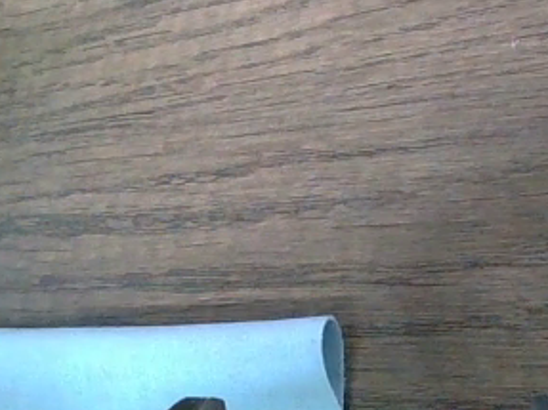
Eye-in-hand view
(1) Roughly how far is the point at (401, 90) from the point at (482, 235) in the actual scene?
Solution: ~0.032 m
(2) Roughly how far is the point at (476, 98) from the point at (109, 126) in the actual scene?
Solution: ~0.087 m
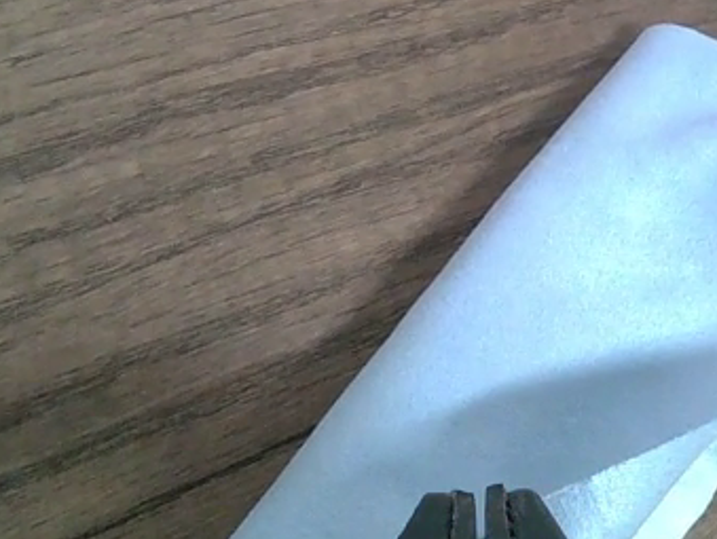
(3) Roughly how far is the point at (331, 246) from the point at (550, 404) in the actual scene?
Solution: ~0.048 m
(4) Roughly how far is the point at (553, 535) from the point at (176, 296) in the actual scene?
Solution: ~0.083 m
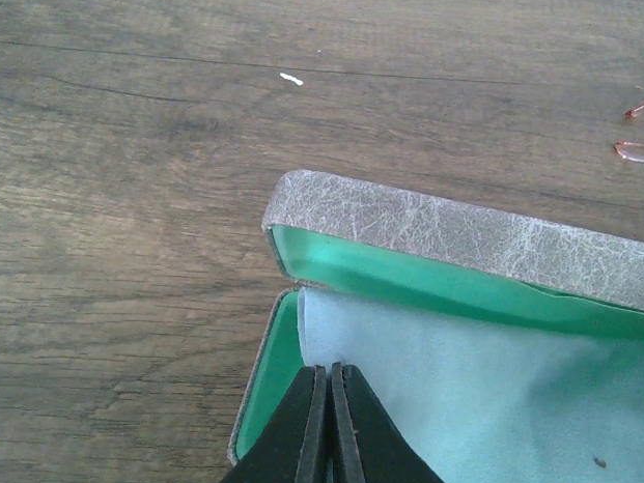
(5) Roughly how far is the point at (423, 153) from the point at (172, 320) in the actual scene?
Solution: ~0.145 m
(6) Roughly how far is the point at (424, 168) from the point at (446, 100) in the actual scene?
Solution: ~0.052 m
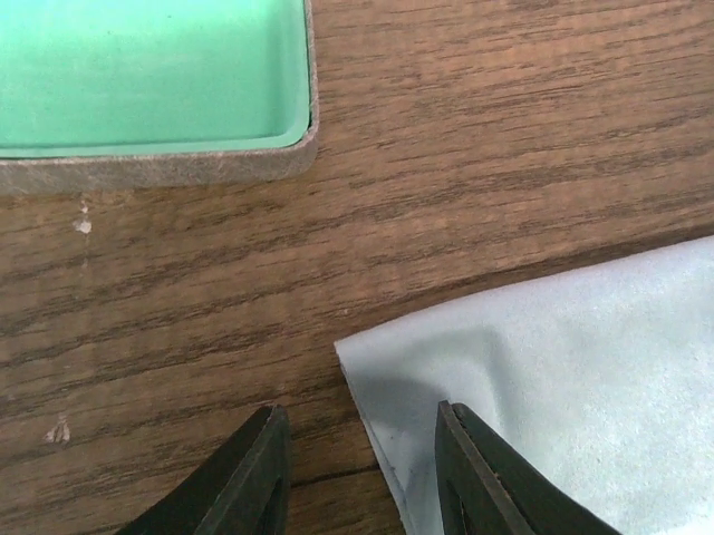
(7) Roughly how far is the point at (385, 201) from the point at (353, 340) in the actual scene?
Solution: ~0.037 m
(8) Roughly how far is the point at (293, 454) from the point at (19, 89) in the actual scene?
Solution: ~0.113 m
